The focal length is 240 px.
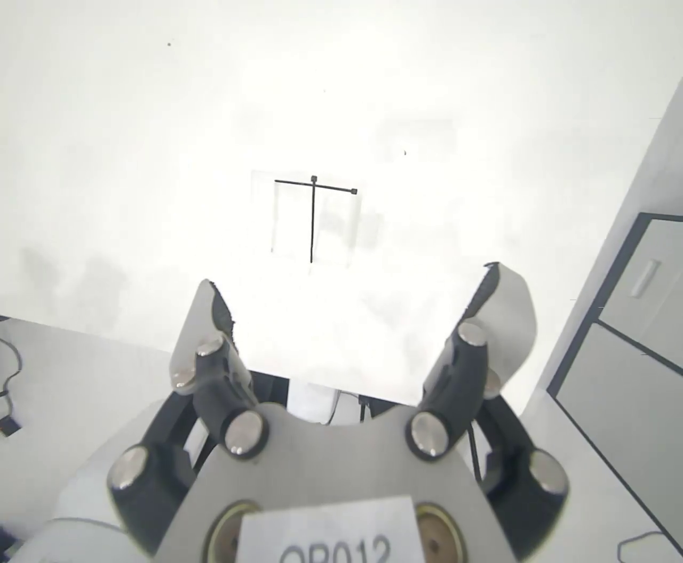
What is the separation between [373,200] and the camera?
24.1 centimetres

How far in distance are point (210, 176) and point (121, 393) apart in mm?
1515

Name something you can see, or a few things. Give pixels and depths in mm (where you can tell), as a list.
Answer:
- grey cabinet [635, 341]: 886 mm
- clear flat sheet [341, 234]

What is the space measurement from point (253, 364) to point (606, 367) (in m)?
1.36

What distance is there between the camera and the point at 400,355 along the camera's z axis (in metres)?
0.29

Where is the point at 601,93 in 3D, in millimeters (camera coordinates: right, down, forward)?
(195, -137, 191)

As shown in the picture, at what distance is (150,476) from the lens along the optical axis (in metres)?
0.06

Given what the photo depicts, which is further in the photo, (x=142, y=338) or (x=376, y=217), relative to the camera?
(x=142, y=338)

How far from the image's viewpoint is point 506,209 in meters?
0.23

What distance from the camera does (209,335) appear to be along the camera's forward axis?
0.08 meters

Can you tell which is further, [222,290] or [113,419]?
[113,419]

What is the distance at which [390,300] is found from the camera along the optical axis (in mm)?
271

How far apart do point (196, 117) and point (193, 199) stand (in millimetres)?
85

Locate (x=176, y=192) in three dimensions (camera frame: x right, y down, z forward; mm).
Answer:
(-210, -82, 273)

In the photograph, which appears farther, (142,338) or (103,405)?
(103,405)

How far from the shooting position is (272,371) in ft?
1.07

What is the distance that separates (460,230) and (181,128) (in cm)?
30.7

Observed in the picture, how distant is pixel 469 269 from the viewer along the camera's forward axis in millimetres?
247
